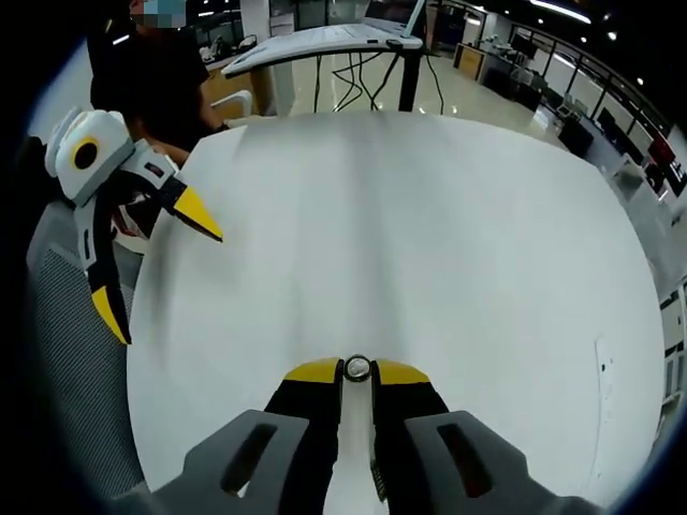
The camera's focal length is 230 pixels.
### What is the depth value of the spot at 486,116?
Approximately 214.0 cm.

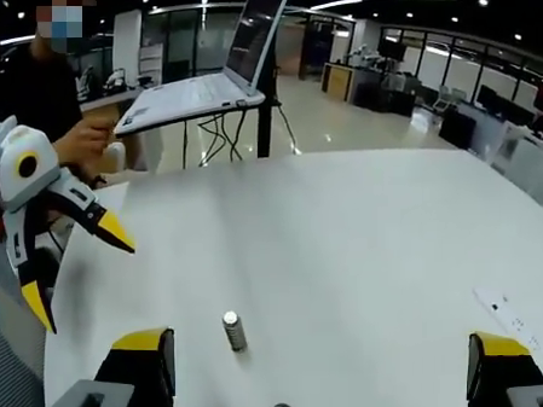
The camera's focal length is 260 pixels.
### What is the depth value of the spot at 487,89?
Approximately 314.5 cm.

